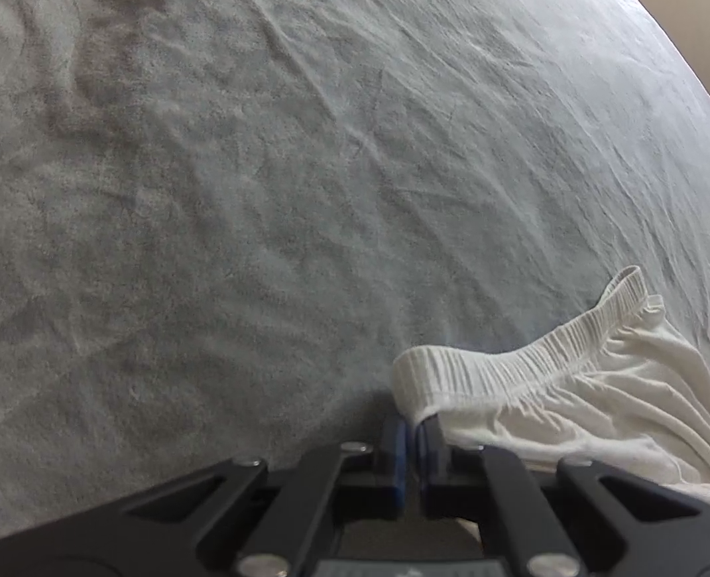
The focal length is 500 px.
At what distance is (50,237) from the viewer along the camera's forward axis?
0.453 ft

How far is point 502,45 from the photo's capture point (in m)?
0.365

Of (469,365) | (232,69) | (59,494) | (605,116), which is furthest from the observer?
(605,116)

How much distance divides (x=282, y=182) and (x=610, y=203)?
283 mm

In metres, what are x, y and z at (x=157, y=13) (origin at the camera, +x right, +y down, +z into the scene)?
(-0.094, -0.126, 0.190)

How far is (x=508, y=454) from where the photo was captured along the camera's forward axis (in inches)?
3.79

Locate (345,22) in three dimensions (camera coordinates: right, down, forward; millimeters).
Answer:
(-9, -155, 261)

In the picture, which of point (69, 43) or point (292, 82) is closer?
point (69, 43)

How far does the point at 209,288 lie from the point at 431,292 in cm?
9.7

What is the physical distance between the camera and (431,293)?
21.3cm

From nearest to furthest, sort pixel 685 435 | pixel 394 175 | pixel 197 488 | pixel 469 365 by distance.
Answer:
1. pixel 197 488
2. pixel 469 365
3. pixel 394 175
4. pixel 685 435

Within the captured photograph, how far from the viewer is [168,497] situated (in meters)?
0.081

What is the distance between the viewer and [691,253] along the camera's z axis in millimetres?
425

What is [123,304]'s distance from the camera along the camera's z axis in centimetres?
14.4

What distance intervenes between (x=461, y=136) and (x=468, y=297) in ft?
0.336

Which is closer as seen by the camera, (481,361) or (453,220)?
(481,361)

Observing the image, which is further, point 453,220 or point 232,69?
point 453,220

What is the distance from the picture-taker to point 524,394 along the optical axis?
19.3 centimetres

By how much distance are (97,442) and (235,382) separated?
0.160ft

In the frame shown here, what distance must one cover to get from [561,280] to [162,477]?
235mm

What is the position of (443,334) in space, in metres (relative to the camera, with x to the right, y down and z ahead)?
(0.037, 0.020, 0.208)

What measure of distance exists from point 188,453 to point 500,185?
0.724ft

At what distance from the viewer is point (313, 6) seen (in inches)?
9.91
